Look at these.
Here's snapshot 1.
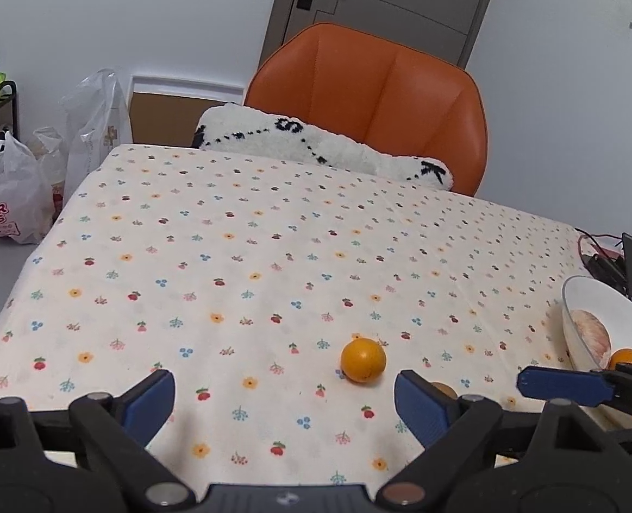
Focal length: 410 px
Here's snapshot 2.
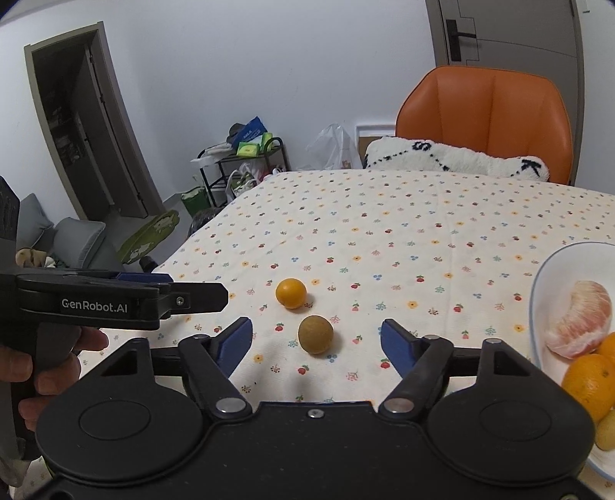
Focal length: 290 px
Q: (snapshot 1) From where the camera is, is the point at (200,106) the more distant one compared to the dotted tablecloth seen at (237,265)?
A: yep
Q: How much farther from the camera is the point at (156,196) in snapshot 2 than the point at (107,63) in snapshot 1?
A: 1.06 meters
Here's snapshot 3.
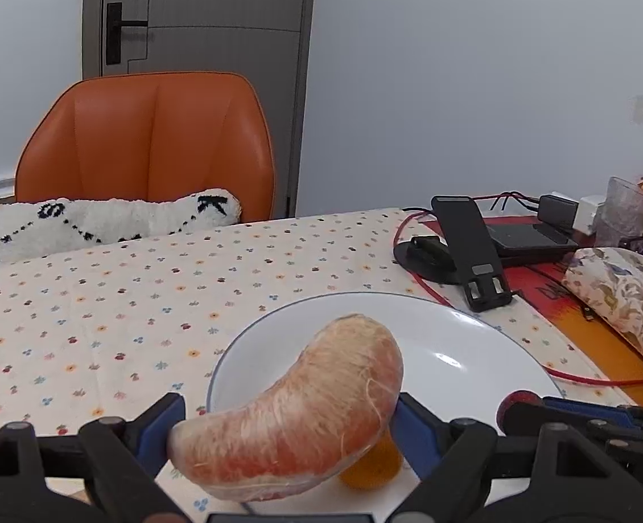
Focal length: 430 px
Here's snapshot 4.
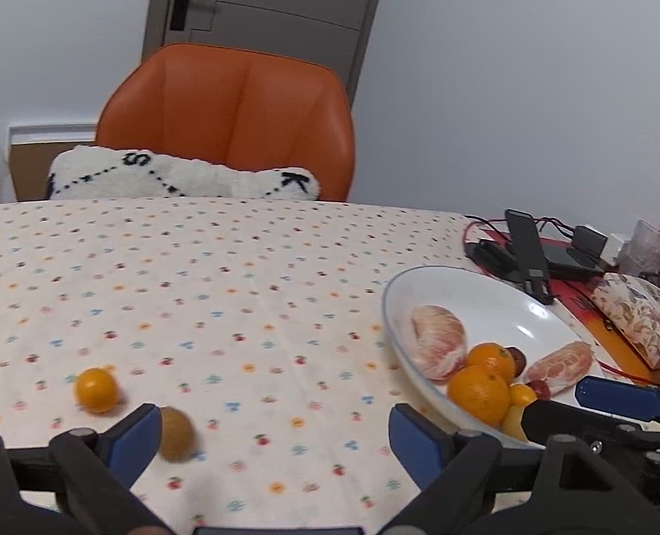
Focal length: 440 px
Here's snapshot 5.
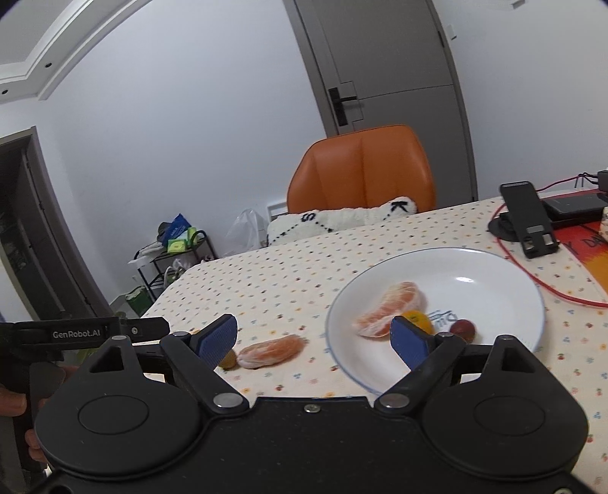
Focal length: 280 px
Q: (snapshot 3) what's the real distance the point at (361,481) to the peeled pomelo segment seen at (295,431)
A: 0.09 meters
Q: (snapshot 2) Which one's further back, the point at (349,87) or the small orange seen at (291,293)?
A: the point at (349,87)
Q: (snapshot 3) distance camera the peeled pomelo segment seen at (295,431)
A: 0.12 meters
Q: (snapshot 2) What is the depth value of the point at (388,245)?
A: 0.28 meters
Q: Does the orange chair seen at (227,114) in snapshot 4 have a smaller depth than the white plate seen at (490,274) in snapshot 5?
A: nope
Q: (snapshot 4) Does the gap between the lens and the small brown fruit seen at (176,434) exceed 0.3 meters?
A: nope
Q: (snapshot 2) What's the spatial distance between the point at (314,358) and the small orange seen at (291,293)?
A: 0.06 meters
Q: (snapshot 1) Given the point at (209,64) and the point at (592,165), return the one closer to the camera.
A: the point at (592,165)
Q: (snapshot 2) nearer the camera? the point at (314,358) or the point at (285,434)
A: the point at (285,434)
